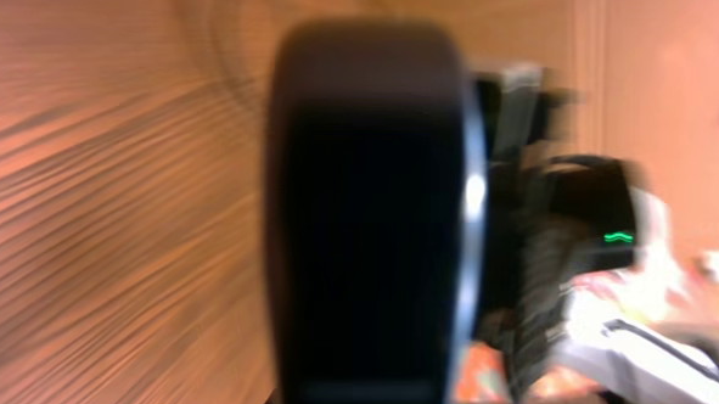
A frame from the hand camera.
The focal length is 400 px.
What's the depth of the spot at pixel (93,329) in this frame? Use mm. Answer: 252
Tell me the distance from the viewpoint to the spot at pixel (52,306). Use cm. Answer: 23.1
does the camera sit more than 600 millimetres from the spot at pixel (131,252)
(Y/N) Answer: N
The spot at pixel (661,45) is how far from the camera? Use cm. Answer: 76.6
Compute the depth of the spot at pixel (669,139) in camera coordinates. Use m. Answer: 0.822
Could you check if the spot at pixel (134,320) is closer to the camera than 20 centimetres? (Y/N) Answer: N
